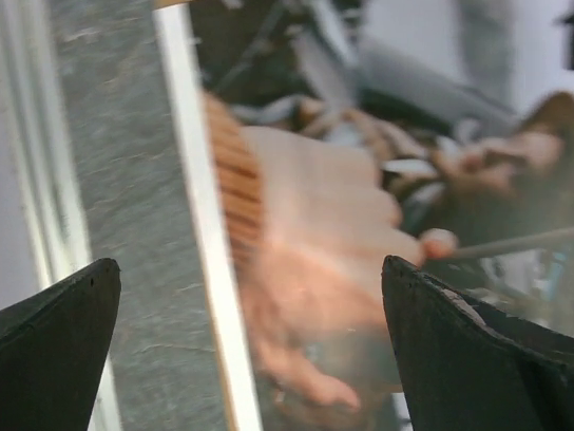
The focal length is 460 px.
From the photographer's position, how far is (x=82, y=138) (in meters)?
0.277

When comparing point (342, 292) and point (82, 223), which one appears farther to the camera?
point (82, 223)

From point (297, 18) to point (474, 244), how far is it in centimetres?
15.2

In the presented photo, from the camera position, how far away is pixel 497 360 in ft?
0.266

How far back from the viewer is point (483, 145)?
239mm

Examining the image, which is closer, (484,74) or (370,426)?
(484,74)

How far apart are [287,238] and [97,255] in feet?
0.413

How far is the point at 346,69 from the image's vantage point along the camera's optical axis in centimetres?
24.2

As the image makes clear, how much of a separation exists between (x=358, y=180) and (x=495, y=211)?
0.236 ft

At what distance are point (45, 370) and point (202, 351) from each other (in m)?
0.206

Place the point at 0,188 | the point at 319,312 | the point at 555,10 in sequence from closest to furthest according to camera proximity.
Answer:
the point at 555,10
the point at 319,312
the point at 0,188

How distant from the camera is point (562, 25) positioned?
0.732 feet

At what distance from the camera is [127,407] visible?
0.308 meters

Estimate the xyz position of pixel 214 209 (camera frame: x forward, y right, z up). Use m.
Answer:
(0.269, -0.043, 0.004)

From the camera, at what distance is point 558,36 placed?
0.735 ft

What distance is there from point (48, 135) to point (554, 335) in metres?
0.289

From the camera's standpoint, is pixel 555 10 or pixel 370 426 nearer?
pixel 555 10

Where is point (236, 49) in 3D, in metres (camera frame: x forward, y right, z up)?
(0.250, -0.028, 0.092)

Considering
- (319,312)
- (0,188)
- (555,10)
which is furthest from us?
(0,188)

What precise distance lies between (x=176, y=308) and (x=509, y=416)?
0.236m

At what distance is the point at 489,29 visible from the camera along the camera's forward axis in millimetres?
228

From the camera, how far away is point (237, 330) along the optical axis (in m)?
0.282

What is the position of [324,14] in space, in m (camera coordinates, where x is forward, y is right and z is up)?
(0.239, 0.019, 0.106)
